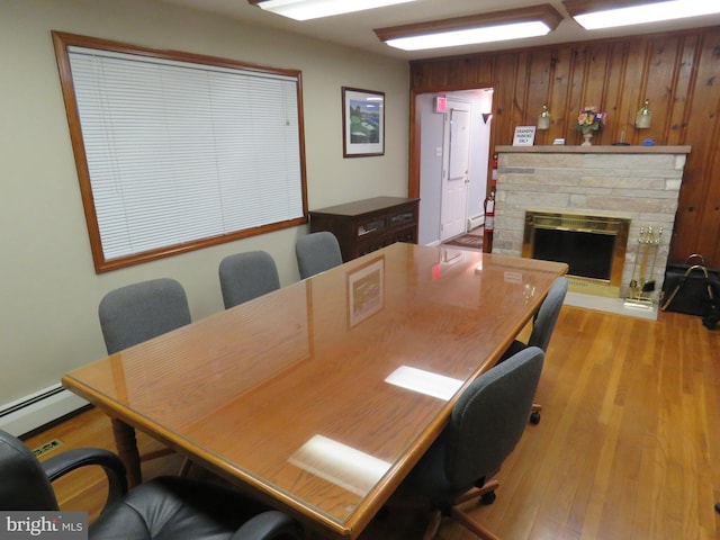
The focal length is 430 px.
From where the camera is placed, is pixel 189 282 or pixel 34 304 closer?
pixel 34 304

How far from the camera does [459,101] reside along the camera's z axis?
6164mm

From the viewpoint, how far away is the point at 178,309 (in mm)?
1995

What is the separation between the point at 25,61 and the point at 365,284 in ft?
6.63

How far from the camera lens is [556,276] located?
7.85ft

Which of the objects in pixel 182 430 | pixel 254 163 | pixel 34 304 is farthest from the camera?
pixel 254 163

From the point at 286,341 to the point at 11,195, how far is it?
1.68 metres

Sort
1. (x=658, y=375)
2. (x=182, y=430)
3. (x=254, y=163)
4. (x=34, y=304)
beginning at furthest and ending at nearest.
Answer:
(x=254, y=163)
(x=658, y=375)
(x=34, y=304)
(x=182, y=430)

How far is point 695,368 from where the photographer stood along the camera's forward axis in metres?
2.89

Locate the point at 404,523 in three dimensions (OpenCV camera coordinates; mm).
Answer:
(179, 1021, 1731)

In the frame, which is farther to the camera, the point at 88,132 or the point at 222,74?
the point at 222,74

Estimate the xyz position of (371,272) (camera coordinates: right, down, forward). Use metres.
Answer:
(0.07, 0.02, 2.47)

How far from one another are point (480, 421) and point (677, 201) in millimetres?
3697

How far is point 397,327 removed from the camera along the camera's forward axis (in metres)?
1.73

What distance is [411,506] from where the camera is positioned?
66.9 inches

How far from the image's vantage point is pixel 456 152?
6.31m

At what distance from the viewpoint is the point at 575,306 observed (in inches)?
159

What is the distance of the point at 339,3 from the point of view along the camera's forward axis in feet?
7.88

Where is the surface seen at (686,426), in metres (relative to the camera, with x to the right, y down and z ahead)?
(1.74, 0.84, 2.29)

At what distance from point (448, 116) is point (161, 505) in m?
5.73

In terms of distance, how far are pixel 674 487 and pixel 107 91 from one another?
11.5 feet

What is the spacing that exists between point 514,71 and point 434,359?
4.12 metres

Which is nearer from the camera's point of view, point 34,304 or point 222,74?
point 34,304
